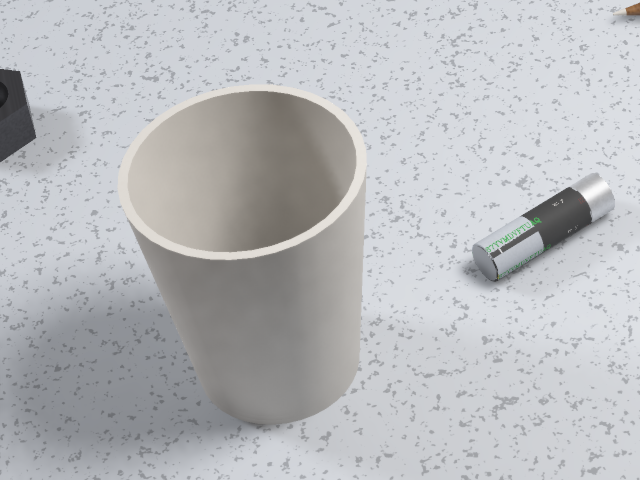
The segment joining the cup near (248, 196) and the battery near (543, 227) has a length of 3.9in.
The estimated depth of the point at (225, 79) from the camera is 33.4in.
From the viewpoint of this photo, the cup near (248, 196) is 28.9in away.
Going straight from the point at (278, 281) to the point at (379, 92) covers 7.0in.
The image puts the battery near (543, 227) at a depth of 29.9in.
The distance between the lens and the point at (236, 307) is 26.8in.
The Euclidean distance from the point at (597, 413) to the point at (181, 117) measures 6.2in.
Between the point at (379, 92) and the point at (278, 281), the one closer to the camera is the point at (278, 281).
